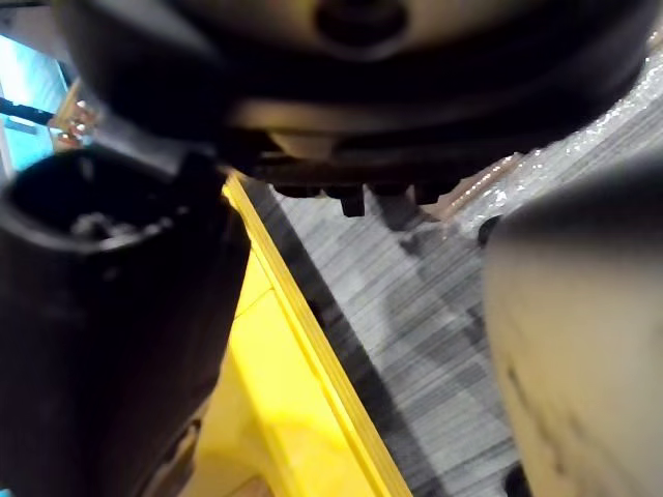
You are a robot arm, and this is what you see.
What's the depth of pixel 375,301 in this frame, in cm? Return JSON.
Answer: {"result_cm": 67.4}
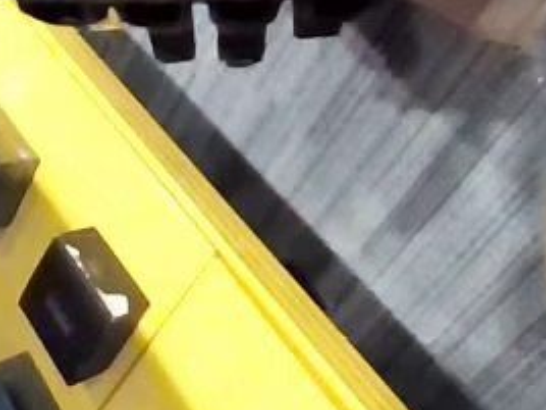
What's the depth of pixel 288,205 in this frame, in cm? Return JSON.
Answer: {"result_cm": 75.4}
